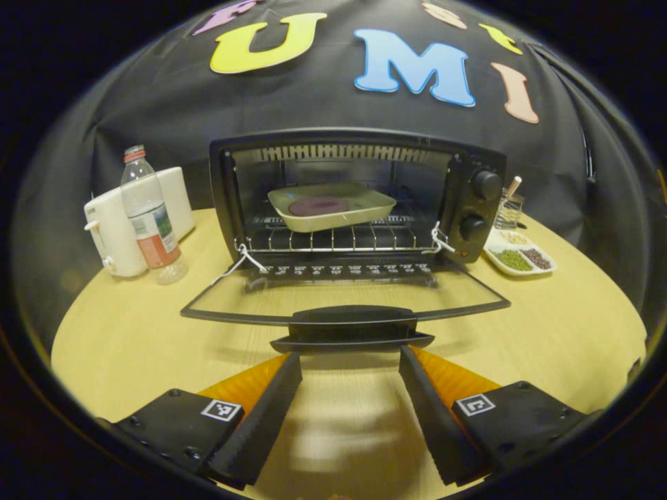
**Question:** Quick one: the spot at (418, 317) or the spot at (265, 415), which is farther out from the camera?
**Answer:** the spot at (418, 317)

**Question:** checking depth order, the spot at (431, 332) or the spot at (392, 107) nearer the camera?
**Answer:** the spot at (431, 332)

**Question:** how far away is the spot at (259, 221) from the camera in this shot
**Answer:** about 0.309 metres

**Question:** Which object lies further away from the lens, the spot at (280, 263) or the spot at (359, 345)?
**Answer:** the spot at (280, 263)

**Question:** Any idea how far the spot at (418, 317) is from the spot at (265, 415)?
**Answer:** about 0.117 metres

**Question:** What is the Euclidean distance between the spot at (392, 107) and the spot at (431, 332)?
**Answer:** about 0.553 metres

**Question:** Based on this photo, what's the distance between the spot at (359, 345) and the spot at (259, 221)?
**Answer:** about 0.248 metres

